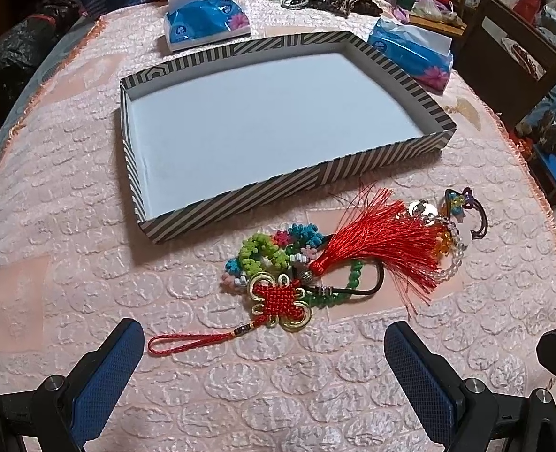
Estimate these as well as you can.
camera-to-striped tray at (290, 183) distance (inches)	9
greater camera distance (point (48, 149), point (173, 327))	point (48, 149)
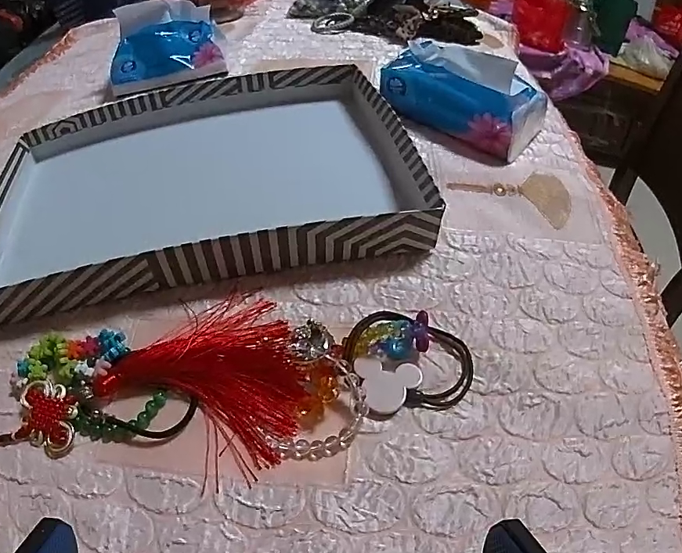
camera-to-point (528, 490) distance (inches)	8
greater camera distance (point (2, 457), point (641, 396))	point (641, 396)
